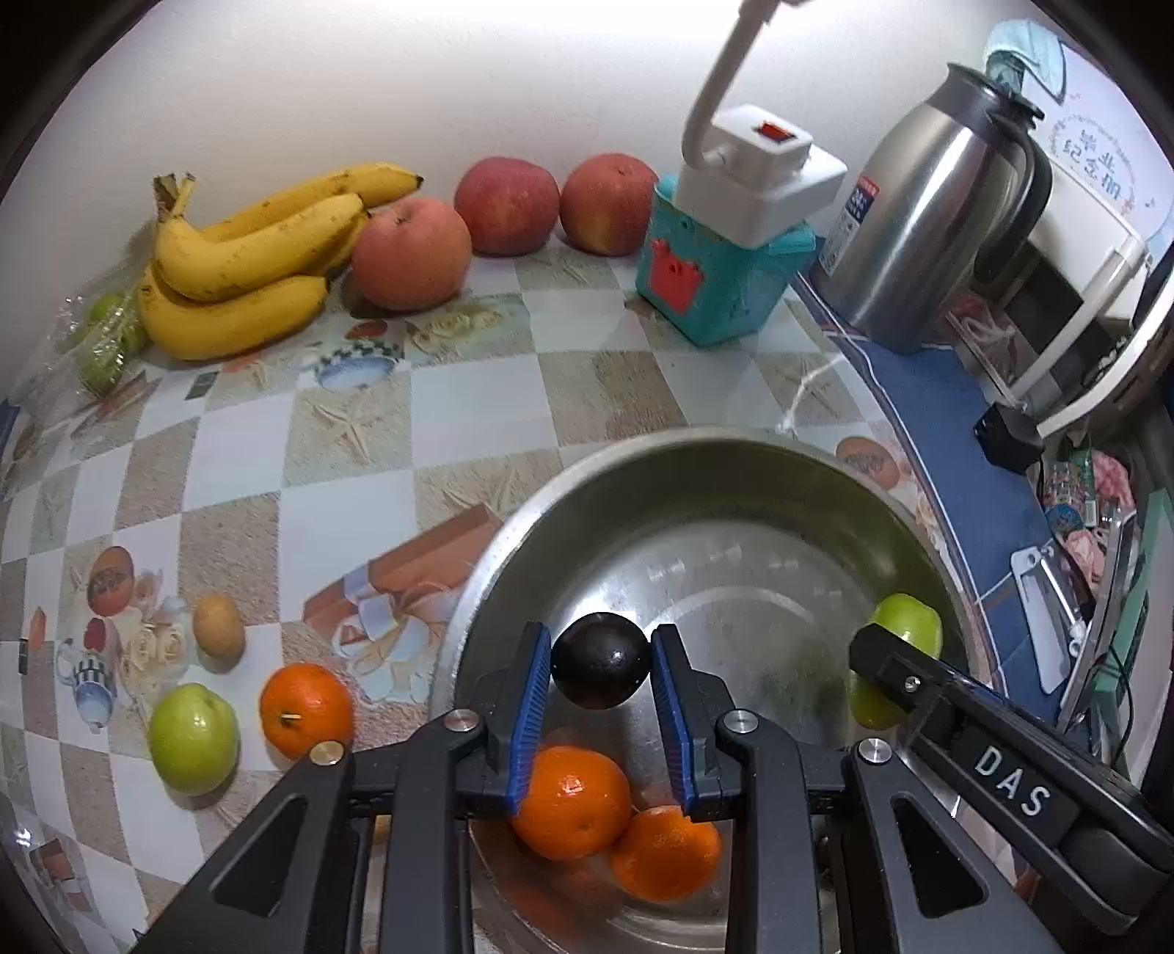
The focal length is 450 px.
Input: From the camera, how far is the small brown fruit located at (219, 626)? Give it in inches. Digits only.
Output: 5.0
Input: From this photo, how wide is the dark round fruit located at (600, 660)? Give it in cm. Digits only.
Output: 2.8
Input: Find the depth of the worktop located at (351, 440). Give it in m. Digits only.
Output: 0.190
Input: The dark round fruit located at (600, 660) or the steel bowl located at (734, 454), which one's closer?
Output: dark round fruit
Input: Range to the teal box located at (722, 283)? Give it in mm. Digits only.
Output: 211
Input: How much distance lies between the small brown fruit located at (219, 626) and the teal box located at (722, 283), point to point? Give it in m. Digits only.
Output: 0.284
